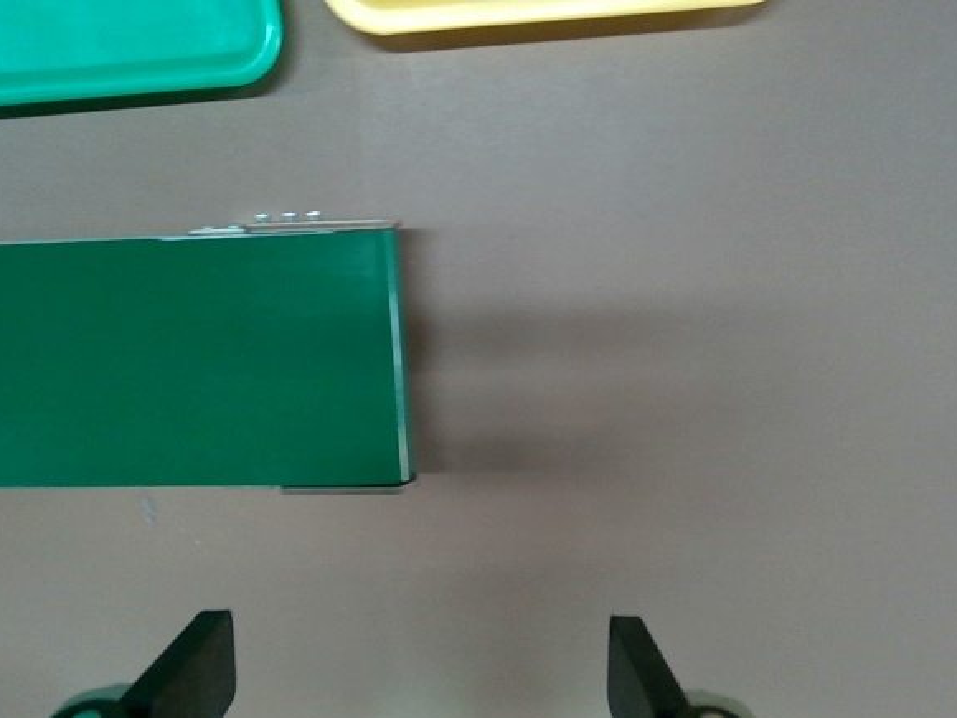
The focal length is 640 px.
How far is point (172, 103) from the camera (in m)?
0.390
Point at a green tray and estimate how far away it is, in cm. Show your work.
Position in the image: (155, 362)
Edges: (166, 238), (176, 484)
Size in pixels = sqrt((176 - 166)^2 + (484 - 238)^2) = 246 px
True size ≈ 14.7 cm
Depth = focal length * true size / size in pixels = 640 * 14.7 / 246 = 38.2 cm
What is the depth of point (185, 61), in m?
0.374
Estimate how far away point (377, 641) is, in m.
0.506
